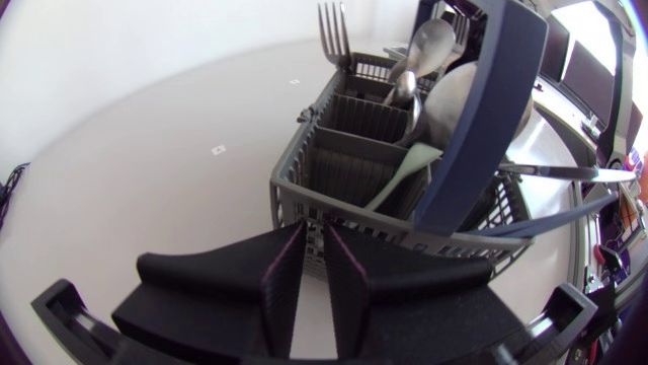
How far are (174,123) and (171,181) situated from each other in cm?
14.1

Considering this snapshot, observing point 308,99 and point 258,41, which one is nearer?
point 308,99

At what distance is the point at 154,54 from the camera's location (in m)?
0.423

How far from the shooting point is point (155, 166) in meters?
0.260

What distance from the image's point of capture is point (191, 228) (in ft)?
0.666

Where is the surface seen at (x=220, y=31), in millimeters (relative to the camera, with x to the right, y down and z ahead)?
(-258, -365, 515)

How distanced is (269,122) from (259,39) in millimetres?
428

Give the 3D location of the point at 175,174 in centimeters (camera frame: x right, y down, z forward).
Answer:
(-17.5, 1.2, 25.2)

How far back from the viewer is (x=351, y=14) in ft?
2.518

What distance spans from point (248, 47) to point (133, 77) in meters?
0.348

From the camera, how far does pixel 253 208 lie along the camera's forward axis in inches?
8.97

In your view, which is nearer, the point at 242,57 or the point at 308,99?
the point at 308,99

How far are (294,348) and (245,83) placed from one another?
451 millimetres

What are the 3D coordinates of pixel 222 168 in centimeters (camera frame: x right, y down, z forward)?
(-11.3, 0.4, 26.5)

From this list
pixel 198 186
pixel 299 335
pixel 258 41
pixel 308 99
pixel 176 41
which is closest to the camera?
pixel 299 335

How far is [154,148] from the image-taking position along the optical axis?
285mm

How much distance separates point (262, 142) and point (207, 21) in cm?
44.0

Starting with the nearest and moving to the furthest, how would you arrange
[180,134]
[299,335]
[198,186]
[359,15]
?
[299,335] → [198,186] → [180,134] → [359,15]

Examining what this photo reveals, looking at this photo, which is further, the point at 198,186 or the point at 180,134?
the point at 180,134

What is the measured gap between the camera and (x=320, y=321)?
15.2 cm

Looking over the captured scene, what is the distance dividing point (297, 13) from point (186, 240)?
71.9 cm

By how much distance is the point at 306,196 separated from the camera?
111mm

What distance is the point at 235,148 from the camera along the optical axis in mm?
292
